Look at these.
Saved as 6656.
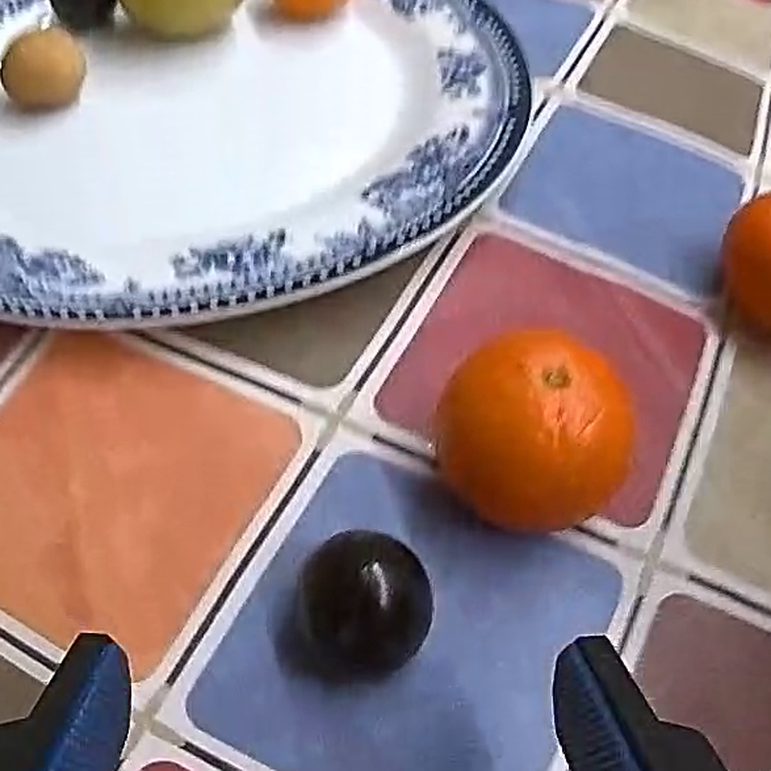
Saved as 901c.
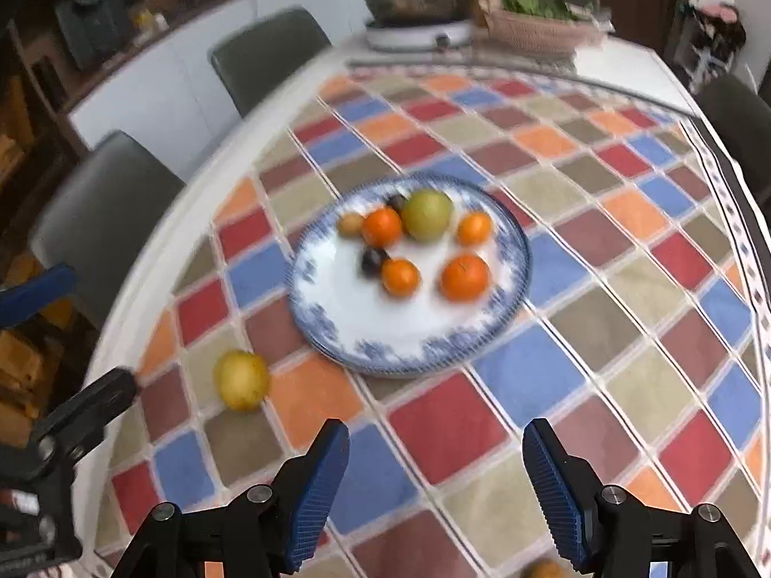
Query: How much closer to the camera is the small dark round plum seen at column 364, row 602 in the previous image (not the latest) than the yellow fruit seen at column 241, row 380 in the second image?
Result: 0.096 meters
